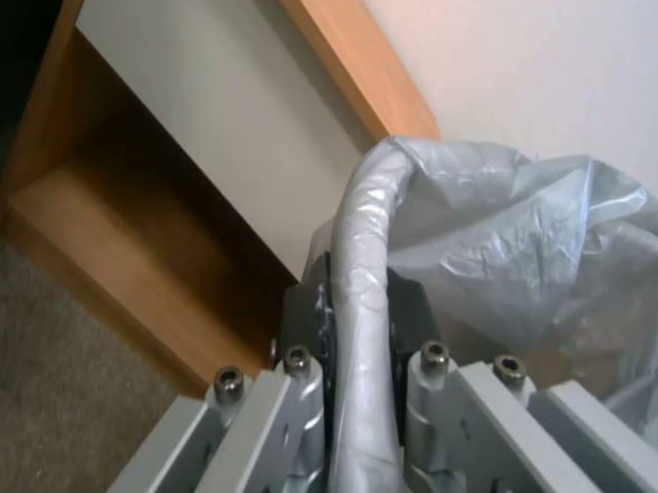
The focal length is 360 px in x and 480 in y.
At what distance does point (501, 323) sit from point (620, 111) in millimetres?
605

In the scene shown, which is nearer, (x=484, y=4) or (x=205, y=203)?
(x=484, y=4)

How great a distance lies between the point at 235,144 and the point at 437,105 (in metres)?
0.42

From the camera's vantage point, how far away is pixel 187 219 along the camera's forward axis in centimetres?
60.7

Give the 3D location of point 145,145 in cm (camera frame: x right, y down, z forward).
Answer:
(-30.9, -12.8, 59.8)

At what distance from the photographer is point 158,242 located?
54.4 centimetres

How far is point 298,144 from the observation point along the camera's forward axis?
33.8 cm

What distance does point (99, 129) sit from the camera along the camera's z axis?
517 millimetres

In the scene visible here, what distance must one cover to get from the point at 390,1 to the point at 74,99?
1.499 ft

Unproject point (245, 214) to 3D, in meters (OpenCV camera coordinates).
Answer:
(-0.089, -0.025, 0.380)

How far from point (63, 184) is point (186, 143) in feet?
0.79

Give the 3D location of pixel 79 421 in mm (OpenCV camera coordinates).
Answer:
(-308, 163, 432)

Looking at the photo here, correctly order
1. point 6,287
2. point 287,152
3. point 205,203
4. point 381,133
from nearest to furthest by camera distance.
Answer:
point 381,133 → point 287,152 → point 6,287 → point 205,203

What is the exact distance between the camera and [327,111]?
31.9cm

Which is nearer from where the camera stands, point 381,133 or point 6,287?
point 381,133

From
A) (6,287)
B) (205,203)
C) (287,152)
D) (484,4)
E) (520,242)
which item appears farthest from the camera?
(205,203)

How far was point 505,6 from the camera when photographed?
0.56 m

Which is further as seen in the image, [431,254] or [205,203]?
[205,203]

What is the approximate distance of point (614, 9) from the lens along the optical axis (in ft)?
1.78

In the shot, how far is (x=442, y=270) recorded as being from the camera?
0.609 ft

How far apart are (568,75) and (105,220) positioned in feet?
2.41

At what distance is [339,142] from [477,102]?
405 mm

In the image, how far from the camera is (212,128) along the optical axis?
0.34 m
